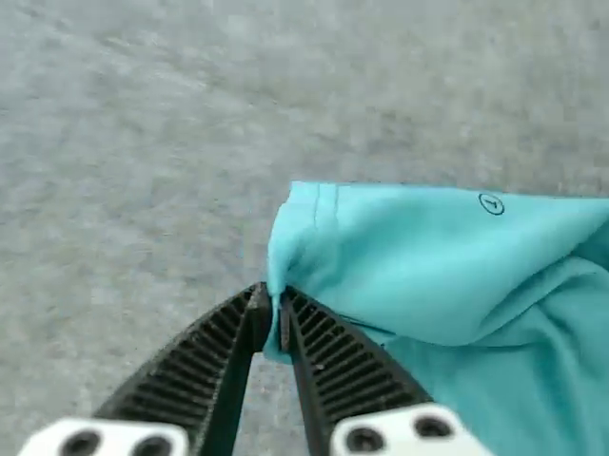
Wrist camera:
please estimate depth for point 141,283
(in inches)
The depth is 7.8 in.

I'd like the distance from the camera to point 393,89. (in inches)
Around 7.9 in.

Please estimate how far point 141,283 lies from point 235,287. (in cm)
Roughly 4.3 cm in a straight line.

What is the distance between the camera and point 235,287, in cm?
Its depth is about 19.7 cm.

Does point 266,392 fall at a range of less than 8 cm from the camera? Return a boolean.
false

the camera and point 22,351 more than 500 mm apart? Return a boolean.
false

